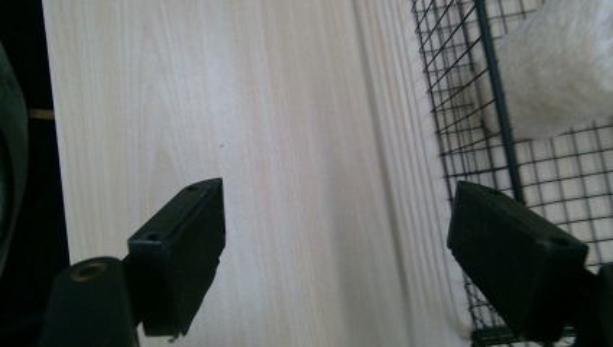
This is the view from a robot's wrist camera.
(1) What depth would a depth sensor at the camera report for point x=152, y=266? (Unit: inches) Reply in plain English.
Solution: Point x=152, y=266 appears at a camera distance of 2.5 in.
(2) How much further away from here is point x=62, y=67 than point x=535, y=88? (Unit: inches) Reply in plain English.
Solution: The depth of point x=62, y=67 minus the depth of point x=535, y=88 comes out to 2.8 in.
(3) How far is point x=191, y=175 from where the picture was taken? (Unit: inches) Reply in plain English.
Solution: The distance between the lens and point x=191, y=175 is 7.9 in.
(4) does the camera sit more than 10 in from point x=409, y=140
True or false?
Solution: False
